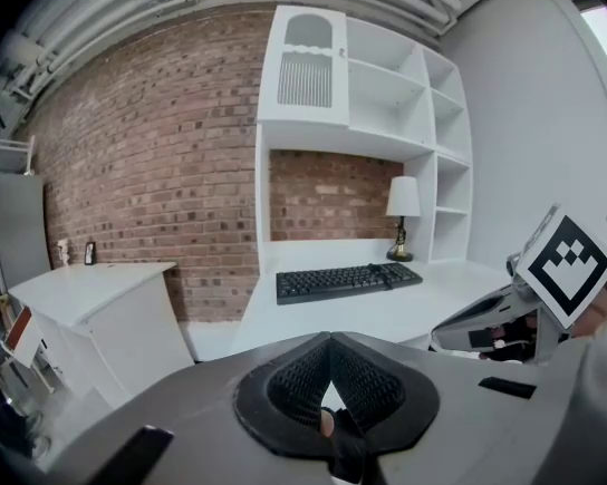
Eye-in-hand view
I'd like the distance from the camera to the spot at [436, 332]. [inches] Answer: about 5.8 inches
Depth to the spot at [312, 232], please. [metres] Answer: about 0.864 metres
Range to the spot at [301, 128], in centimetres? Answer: about 52.5 centimetres
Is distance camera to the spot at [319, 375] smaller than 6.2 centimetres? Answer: no
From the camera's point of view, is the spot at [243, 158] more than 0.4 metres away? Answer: yes
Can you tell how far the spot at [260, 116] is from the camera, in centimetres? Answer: about 46.3 centimetres
